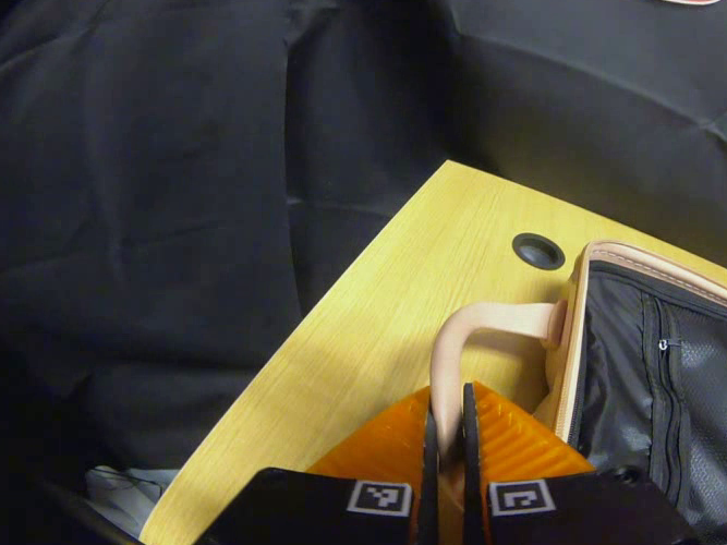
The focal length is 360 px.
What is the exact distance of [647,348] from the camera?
0.460 feet

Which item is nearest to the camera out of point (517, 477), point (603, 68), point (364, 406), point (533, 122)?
point (517, 477)

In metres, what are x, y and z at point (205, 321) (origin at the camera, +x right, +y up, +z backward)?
(-0.270, -0.095, -0.535)

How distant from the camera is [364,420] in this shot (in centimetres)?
15.0

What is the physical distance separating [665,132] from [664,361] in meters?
0.295

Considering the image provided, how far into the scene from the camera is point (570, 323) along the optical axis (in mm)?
136

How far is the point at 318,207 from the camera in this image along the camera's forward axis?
0.510 m

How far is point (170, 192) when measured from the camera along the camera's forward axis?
376mm

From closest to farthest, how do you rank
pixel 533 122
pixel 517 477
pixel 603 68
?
pixel 517 477
pixel 603 68
pixel 533 122

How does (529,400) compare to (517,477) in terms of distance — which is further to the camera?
(529,400)

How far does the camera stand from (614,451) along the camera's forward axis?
95mm

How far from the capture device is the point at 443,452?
3.77 inches

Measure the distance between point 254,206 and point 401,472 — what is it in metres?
0.451

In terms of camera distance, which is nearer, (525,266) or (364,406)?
(364,406)

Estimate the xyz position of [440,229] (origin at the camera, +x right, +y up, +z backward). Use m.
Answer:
(0.062, 0.040, -0.273)

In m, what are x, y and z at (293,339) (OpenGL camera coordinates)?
(-0.039, -0.040, -0.180)

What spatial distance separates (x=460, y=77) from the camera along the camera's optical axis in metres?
0.315

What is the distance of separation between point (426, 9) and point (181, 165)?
1.132 feet

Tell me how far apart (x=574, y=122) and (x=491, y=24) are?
0.156 metres

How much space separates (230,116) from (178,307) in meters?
0.326

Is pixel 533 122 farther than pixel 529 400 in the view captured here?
Yes

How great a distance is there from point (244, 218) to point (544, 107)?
41.7 cm

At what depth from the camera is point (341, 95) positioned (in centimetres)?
37.7
